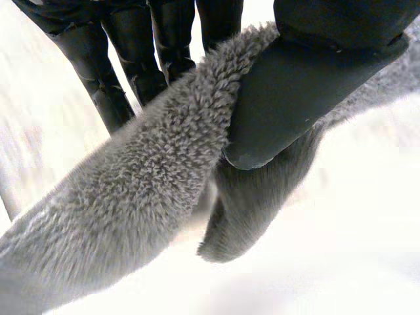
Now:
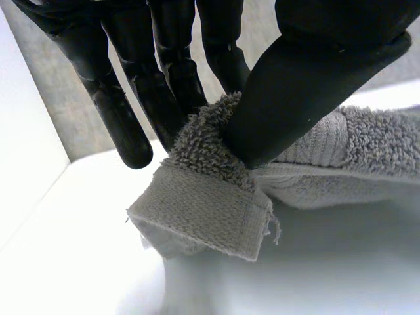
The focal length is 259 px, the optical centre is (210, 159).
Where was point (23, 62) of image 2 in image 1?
[0, 203]
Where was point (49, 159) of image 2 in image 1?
out of view
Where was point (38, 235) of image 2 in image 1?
out of view
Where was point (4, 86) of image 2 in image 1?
out of view
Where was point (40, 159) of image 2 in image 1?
out of view
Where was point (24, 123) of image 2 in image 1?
out of view
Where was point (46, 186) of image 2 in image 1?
out of view
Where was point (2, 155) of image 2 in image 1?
out of view
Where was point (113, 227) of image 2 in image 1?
out of view
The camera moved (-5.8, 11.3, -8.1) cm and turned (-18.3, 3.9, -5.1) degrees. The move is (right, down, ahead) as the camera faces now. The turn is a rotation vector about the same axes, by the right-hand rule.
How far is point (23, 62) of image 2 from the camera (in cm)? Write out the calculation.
Same point in image 1: (0, 203)
Lens distortion: small
Without the rotation = (0, 203) rotated by (18.3, -3.9, 5.1) degrees = (-33, 99)
Shift in x = -33 - 23 = -56 px
Pixels from centre = -33 - 210 = -243 px
Depth = (focal length * move right - pixels from centre * move ahead) / shift = (259 * (-5.8) - (-243) * (-8.1)) / (-56) = (-1502.2 - 1968.3) / (-56) = -3470.5 / (-56) = 62.0 cm
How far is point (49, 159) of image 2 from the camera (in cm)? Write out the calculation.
Same point in image 1: out of view, so can't triangulate
Depth by eye ≈ 62.5 cm
